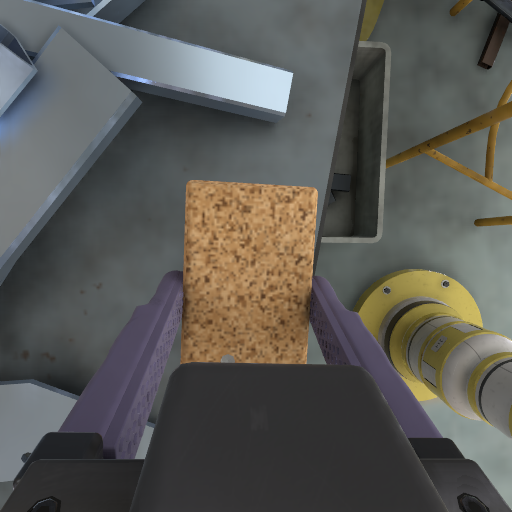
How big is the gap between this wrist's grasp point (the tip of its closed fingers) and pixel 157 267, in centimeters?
11.7

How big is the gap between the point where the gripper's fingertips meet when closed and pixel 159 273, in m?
0.116

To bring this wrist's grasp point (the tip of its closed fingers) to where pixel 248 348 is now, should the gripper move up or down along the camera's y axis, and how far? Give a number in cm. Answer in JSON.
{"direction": "down", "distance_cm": 2.8}

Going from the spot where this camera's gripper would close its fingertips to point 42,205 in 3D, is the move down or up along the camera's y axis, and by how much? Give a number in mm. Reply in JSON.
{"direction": "up", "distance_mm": 47}

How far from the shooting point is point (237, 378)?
0.045 m

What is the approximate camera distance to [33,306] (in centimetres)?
25.4

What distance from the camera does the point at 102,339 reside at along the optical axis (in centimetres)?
25.9

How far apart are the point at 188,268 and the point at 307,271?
2.21 inches

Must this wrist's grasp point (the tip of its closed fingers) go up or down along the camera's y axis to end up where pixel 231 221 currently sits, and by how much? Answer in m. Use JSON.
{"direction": "up", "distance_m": 0.033}

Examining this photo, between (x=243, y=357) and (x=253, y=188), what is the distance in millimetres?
80

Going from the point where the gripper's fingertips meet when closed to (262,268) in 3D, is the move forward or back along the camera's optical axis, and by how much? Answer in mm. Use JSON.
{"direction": "back", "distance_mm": 19}

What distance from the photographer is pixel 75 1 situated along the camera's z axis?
209 millimetres

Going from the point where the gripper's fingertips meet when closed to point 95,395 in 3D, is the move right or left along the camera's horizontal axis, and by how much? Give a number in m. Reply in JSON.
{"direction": "left", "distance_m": 0.036}

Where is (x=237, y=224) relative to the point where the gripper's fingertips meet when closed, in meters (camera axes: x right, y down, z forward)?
(-0.004, -0.031, -0.021)

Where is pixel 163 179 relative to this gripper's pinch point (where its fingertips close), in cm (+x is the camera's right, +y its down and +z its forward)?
(-6.9, -7.8, 8.3)

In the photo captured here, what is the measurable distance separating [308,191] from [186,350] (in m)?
0.095

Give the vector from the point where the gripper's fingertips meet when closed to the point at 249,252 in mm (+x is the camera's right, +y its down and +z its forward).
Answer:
(2, -18, -20)

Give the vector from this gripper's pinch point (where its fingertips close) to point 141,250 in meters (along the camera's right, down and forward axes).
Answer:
(-0.087, -0.021, 0.087)

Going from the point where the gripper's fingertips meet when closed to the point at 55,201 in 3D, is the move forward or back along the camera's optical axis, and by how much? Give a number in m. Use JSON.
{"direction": "forward", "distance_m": 0.029}

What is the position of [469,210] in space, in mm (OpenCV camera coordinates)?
(681, -145, 1008)
